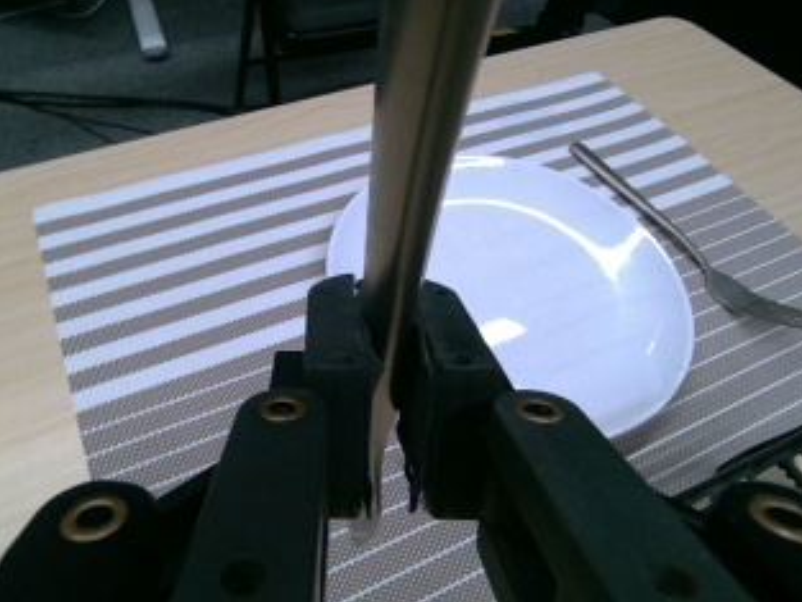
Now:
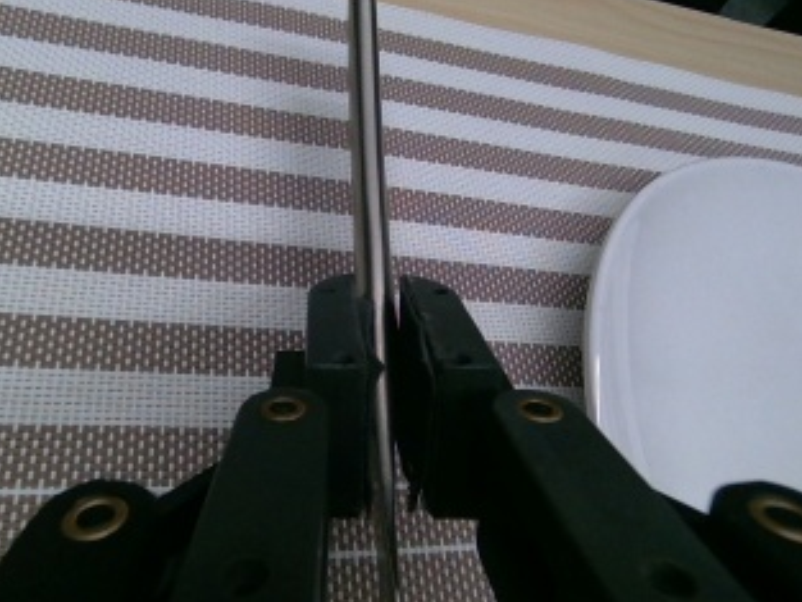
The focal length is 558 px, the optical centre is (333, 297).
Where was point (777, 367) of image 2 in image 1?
[441, 255]
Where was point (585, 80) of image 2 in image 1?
[326, 155]
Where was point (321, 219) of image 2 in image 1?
[211, 280]
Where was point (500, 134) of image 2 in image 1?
[285, 205]
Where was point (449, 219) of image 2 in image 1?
[269, 255]
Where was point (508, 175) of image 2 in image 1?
[293, 223]
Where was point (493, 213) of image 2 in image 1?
[289, 244]
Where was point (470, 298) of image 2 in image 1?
[287, 285]
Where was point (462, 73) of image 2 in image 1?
[259, 183]
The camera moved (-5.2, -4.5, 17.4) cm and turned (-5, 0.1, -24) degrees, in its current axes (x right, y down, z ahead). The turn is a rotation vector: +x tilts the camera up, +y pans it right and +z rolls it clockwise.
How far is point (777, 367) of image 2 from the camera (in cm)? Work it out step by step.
Same point in image 1: (441, 255)
Lens distortion: small
With the camera's turn undone = (441, 255) rotated by (5, -0.1, 24) degrees = (459, 255)
Parallax in x = 459 - 777 = -318 px
Pixels from centre = 459 - 333 = 126 px
Depth = (focal length × move right - pixels from centre × move ahead) / parallax = (558 × (-5.2) - 126 × 17.4) / (-318) = (-2901.6 - 2192.4) / (-318) = -5094 / (-318) = 16.0 cm
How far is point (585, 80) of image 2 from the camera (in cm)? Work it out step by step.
Same point in image 1: (326, 155)
Lens distortion: small
With the camera's turn undone = (326, 155) rotated by (5, -0.1, 24) degrees = (395, 113)
Parallax in x = 395 - 585 = -190 px
Pixels from centre = 395 - 333 = 62 px
Depth = (focal length × move right - pixels from centre × move ahead) / parallax = (558 × (-5.2) - 62 × 17.4) / (-190) = (-2901.6 - 1078.8) / (-190) = -3980.4 / (-190) = 20.9 cm
